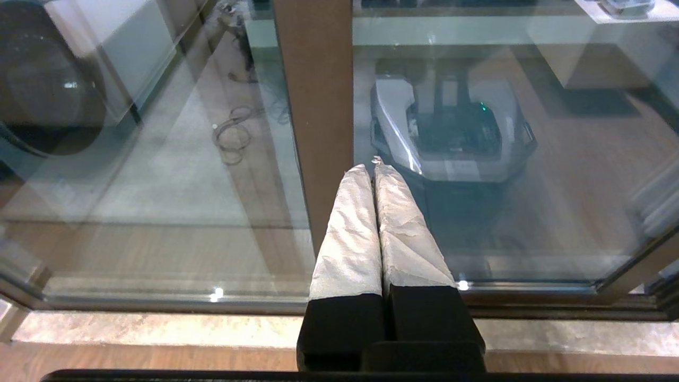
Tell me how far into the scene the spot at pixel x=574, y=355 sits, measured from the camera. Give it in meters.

1.059

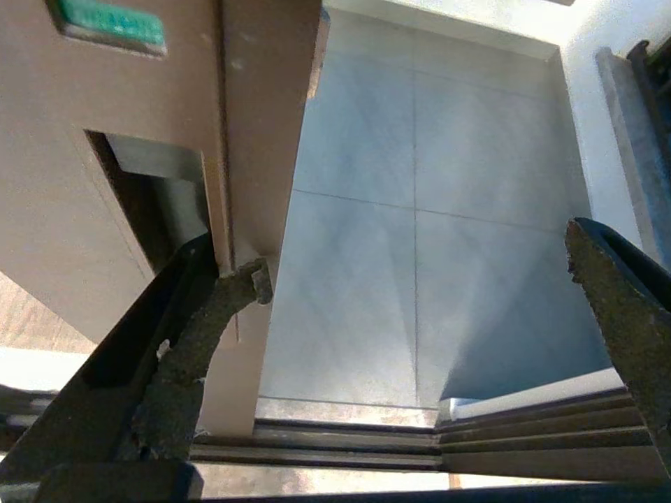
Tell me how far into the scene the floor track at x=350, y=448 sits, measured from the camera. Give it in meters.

1.189

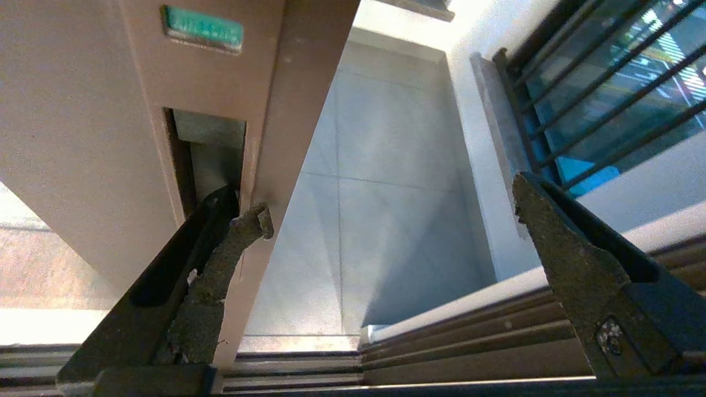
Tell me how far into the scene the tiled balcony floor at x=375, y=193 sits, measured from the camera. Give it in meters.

1.619

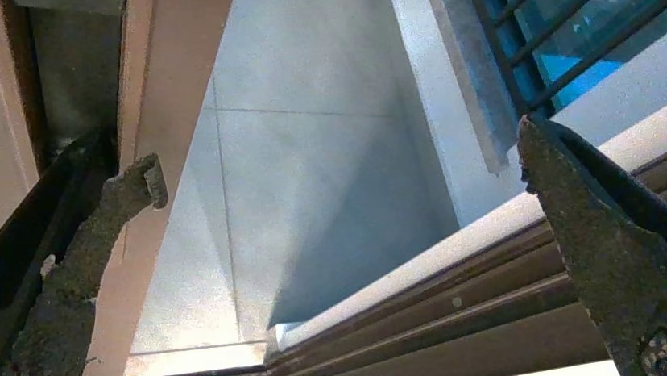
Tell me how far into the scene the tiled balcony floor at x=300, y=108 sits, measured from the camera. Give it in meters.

1.646

